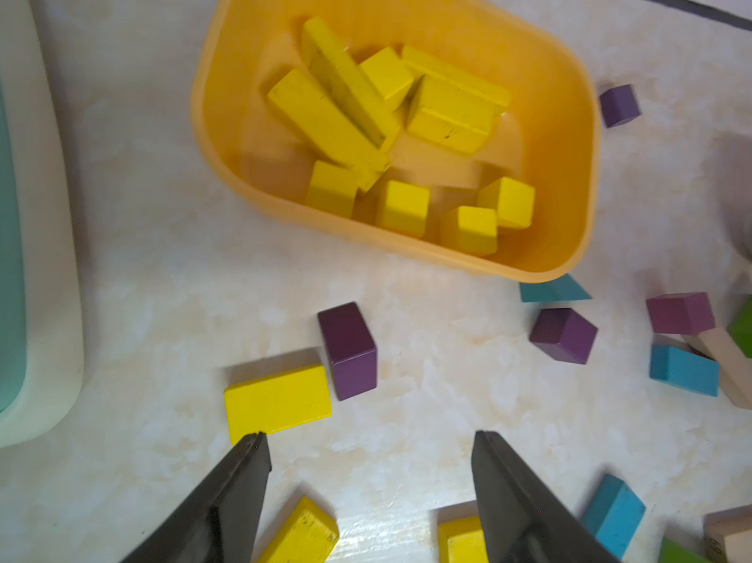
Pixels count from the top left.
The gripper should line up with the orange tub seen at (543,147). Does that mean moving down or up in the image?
Up
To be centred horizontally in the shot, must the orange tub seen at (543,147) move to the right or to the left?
Left
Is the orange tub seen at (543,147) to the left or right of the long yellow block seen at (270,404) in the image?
Right
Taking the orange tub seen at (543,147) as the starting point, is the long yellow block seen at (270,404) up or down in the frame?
Down
